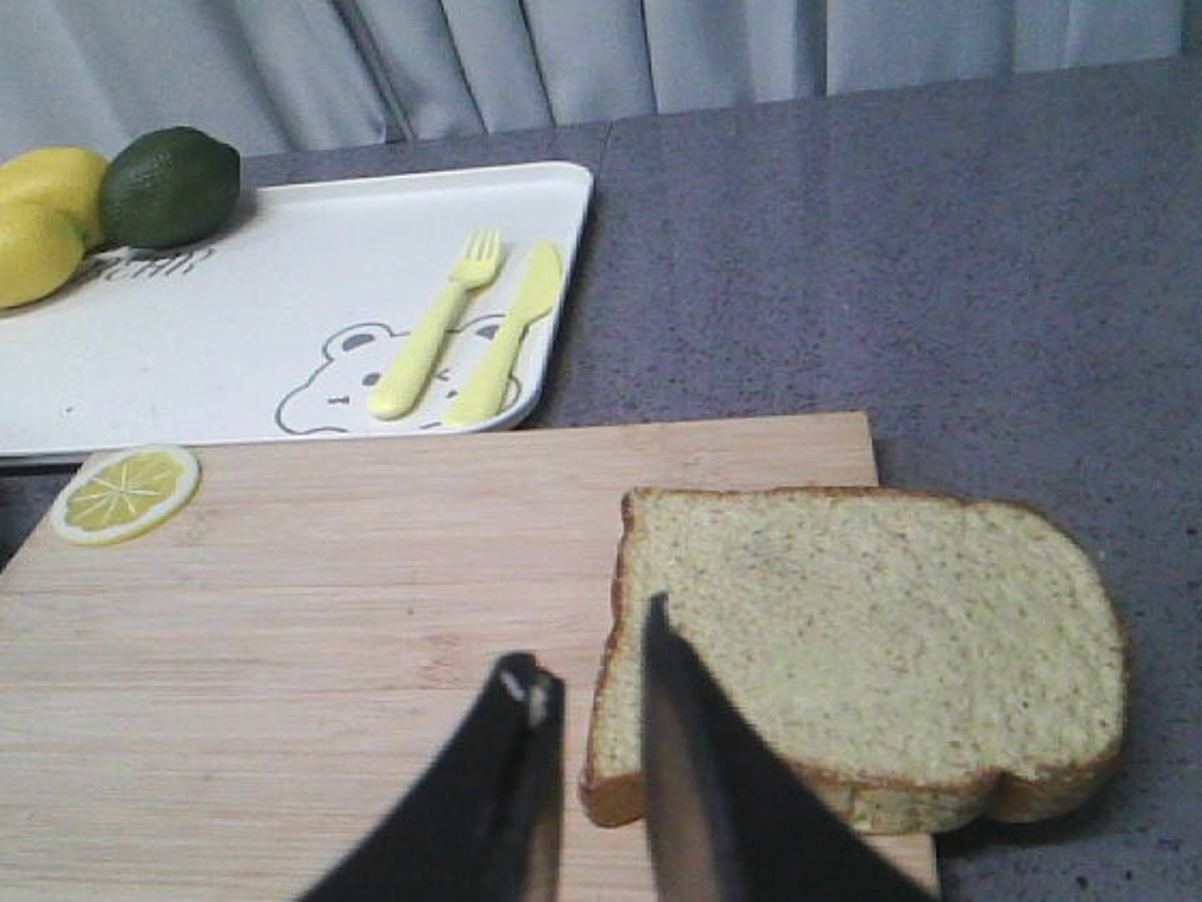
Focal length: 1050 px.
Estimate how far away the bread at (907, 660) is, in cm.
28.4
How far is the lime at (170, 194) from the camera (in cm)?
60.5
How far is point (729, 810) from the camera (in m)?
0.080
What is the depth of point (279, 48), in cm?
73.1
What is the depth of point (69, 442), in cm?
49.9
